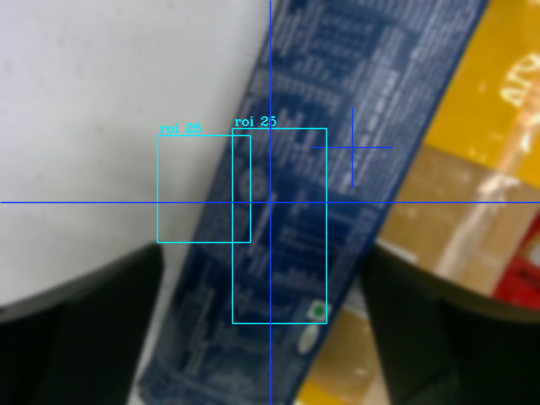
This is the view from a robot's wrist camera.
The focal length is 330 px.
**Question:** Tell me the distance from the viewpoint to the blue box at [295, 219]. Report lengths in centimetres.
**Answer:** It's 11.6cm away.

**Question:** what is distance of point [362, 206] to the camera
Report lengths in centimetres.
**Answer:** About 11.6cm from the camera.

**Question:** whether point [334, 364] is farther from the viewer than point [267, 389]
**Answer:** yes

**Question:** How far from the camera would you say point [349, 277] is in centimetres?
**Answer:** The depth is 12.6cm.

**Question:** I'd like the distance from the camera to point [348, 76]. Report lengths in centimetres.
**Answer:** 10.7cm, roughly.

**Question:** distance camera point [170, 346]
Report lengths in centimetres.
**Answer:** Maybe 13.1cm.

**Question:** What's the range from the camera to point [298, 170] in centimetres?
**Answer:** 11.3cm.

